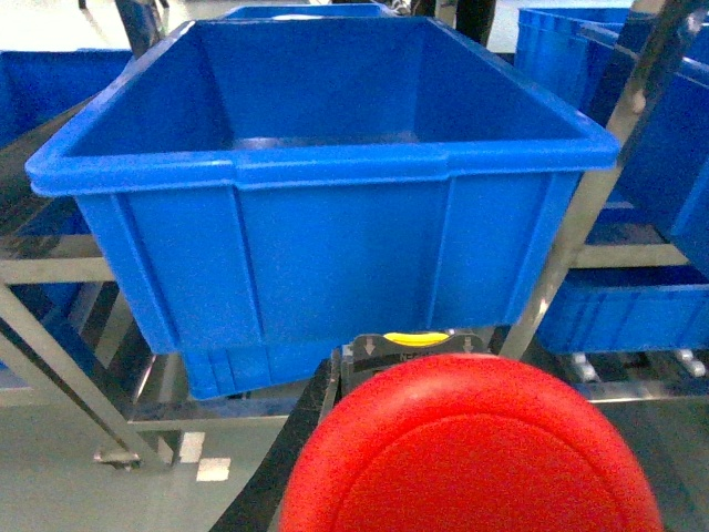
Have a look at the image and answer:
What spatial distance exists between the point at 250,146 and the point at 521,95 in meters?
0.46

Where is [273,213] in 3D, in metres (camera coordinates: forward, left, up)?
(0.274, 0.056, 0.039)

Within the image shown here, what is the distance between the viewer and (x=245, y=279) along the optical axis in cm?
30.4

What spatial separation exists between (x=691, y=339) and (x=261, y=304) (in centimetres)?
90.2

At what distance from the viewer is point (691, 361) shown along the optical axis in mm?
867

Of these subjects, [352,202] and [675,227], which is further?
[675,227]

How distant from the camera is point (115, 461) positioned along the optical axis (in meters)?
0.89

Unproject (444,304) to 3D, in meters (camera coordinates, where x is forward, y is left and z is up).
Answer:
(0.348, -0.062, -0.022)

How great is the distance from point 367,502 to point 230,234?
0.24m

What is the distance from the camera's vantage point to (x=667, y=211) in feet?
1.60

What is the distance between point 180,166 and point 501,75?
0.30m

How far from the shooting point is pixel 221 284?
1.020ft

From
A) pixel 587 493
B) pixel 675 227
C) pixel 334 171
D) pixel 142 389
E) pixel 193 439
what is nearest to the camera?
pixel 587 493

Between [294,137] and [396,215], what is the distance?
487 mm

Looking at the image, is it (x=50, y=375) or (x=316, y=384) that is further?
(x=50, y=375)

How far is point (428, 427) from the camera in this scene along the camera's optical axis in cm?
6.5

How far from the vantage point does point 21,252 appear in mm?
483

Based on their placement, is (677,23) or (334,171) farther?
(677,23)

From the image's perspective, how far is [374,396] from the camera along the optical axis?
0.223 ft

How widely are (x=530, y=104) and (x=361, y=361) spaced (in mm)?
330

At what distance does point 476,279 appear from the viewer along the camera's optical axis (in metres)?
0.34

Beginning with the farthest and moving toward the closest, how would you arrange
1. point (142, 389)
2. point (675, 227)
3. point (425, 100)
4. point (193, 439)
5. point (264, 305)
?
point (193, 439), point (142, 389), point (425, 100), point (675, 227), point (264, 305)

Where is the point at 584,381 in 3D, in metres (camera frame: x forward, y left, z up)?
(0.851, -0.420, -0.202)
